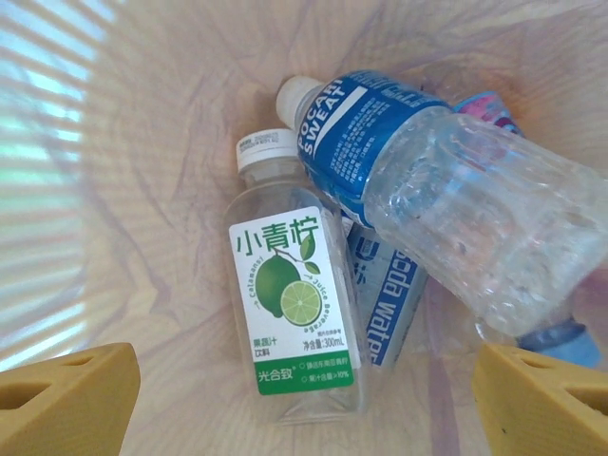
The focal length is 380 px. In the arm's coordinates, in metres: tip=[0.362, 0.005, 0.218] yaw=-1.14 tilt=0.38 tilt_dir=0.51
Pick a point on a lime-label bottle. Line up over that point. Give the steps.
Lime-label bottle: at (290, 314)
Going straight down, the gripper lands at: (311, 274)
Error right in the picture: about -0.011 m
Error up in the picture: about -0.022 m
Picture right, in the arm's axes = (cos(yaw), sin(yaw)) = (cos(-1.14), sin(-1.14)) = (0.418, -0.909)
Picture up, in the arm's axes = (-sin(yaw), cos(yaw)) = (0.909, 0.418)
Move = error right * picture right + error up * picture up = -0.011 * (0.418, -0.909) + (-0.022) * (0.909, 0.418) = (-0.025, 0.001) m
New position = tip + move = (0.362, 0.005) + (-0.025, 0.001) = (0.337, 0.006) m
Length of the move = sqrt((-0.025)^2 + 0.001^2) = 0.025 m
Lined up already (within 0.02 m)? 0.025 >= 0.02, so no
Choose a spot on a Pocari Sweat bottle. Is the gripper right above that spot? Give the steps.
Pocari Sweat bottle: at (427, 180)
Going straight down, the gripper lands at: (311, 274)
Error right in the picture: about 0.044 m
Error up in the picture: about 0.047 m
Picture right, in the arm's axes = (cos(yaw), sin(yaw)) = (cos(-1.14), sin(-1.14)) = (0.418, -0.909)
Picture up, in the arm's axes = (-sin(yaw), cos(yaw)) = (0.909, 0.418)
Move = error right * picture right + error up * picture up = 0.044 * (0.418, -0.909) + 0.047 * (0.909, 0.418) = (0.061, -0.020) m
New position = tip + move = (0.362, 0.005) + (0.061, -0.020) = (0.423, -0.015) m
Length of the move = sqrt(0.061^2 + (-0.020)^2) = 0.064 m
Lined up (within 0.02 m)? 0.064 >= 0.02, so no
